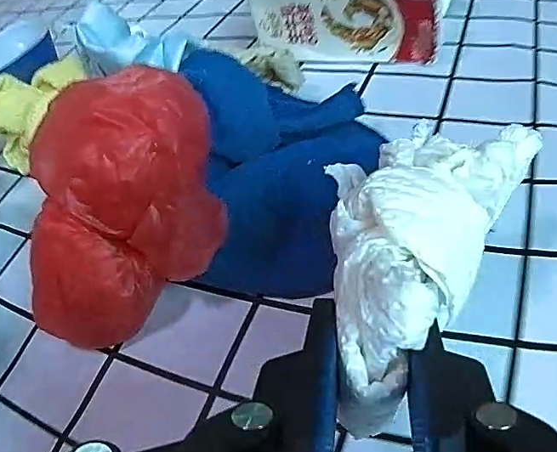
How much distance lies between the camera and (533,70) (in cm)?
24.9

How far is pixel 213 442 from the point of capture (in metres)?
0.076

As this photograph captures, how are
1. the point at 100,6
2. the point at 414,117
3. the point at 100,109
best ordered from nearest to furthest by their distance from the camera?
the point at 100,109 → the point at 100,6 → the point at 414,117

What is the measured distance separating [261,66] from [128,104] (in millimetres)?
105

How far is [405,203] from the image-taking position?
0.118 meters

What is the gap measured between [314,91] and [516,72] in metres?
0.112

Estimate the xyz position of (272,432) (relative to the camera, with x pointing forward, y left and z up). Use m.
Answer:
(0.078, 0.002, -0.033)

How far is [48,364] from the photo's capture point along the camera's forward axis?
19.1 centimetres

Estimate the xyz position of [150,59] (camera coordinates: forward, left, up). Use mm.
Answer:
(229, 62, 75)

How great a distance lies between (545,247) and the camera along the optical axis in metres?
0.173

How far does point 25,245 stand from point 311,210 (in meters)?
0.151

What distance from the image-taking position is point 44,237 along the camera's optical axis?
0.177m

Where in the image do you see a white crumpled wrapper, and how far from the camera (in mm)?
[413,250], 109 mm

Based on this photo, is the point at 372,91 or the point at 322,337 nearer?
the point at 322,337

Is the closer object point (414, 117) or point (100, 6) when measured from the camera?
point (100, 6)

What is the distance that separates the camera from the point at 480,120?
0.758 feet

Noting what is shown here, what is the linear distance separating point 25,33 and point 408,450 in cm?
38.5

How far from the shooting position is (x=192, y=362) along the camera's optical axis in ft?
0.585
